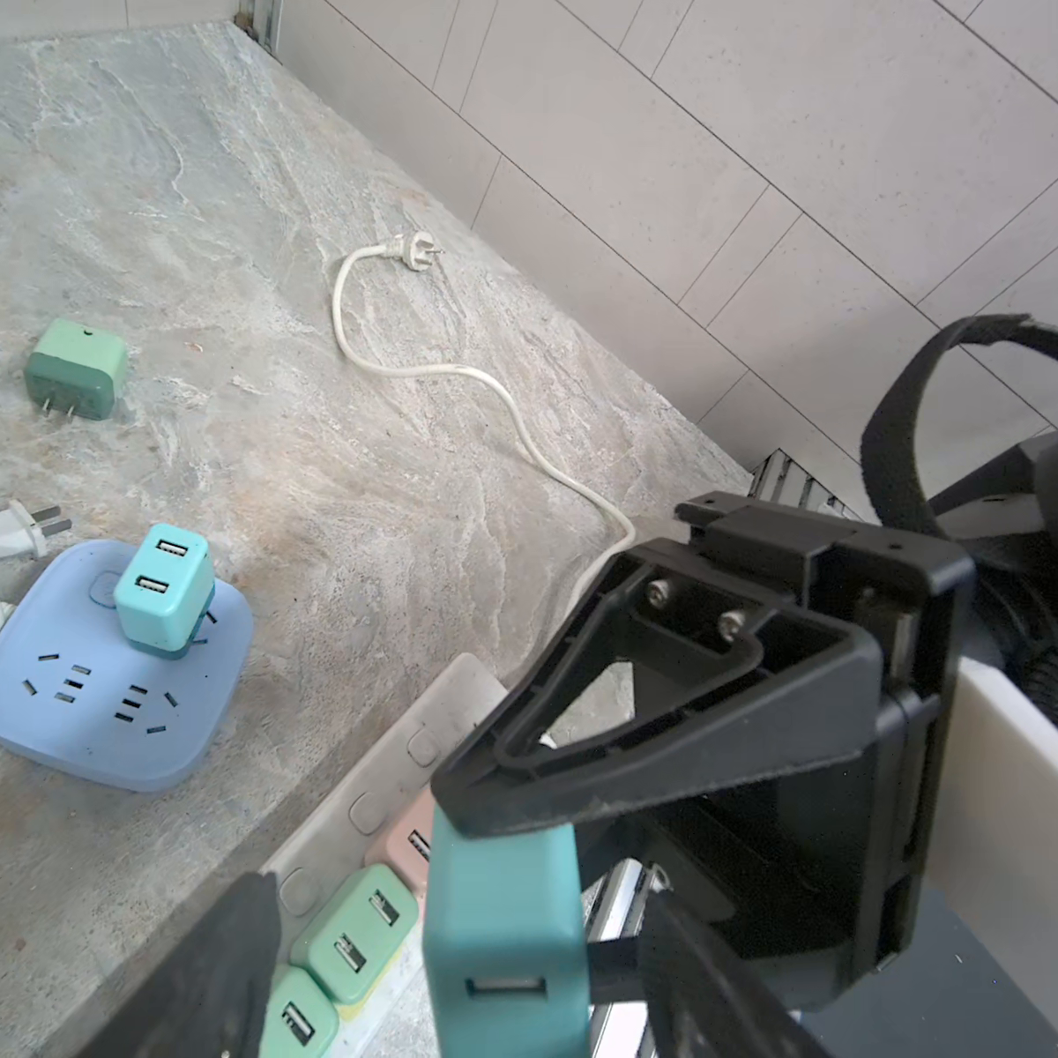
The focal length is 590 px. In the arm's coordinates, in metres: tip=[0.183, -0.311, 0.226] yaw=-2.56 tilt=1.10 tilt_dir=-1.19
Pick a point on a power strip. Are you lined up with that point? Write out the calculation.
Power strip: pixel (436, 706)
Where the gripper would land, going straight down: (446, 906)
Error right in the image: about 0.066 m
Error up in the image: about 0.110 m
Image right, in the arm's axes = (cos(yaw), sin(yaw)) = (cos(-2.56), sin(-2.56)) = (-0.836, -0.549)
Image up, in the arm's axes = (-sin(yaw), cos(yaw)) = (0.549, -0.836)
Move = error right * image right + error up * image up = 0.066 * (-0.836, -0.549) + 0.110 * (0.549, -0.836) = (0.005, -0.128) m
Goal = tip + move = (0.183, -0.311) + (0.005, -0.128) = (0.188, -0.439) m
Length of the move = sqrt(0.005^2 + (-0.128)^2) = 0.128 m
Lined up (within 0.02 m)? 0.128 >= 0.02, so no
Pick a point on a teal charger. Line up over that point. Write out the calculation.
Teal charger: pixel (163, 587)
Where the gripper would land, going straight down: (446, 906)
Error right in the image: about -0.074 m
Error up in the image: about 0.123 m
Image right, in the arm's axes = (cos(yaw), sin(yaw)) = (cos(-2.56), sin(-2.56)) = (-0.836, -0.549)
Image up, in the arm's axes = (-sin(yaw), cos(yaw)) = (0.549, -0.836)
Move = error right * image right + error up * image up = -0.074 * (-0.836, -0.549) + 0.123 * (0.549, -0.836) = (0.129, -0.062) m
Goal = tip + move = (0.183, -0.311) + (0.129, -0.062) = (0.312, -0.373) m
Length of the move = sqrt(0.129^2 + (-0.062)^2) = 0.143 m
Lined up before the move (within 0.02 m)? 0.143 >= 0.02, so no
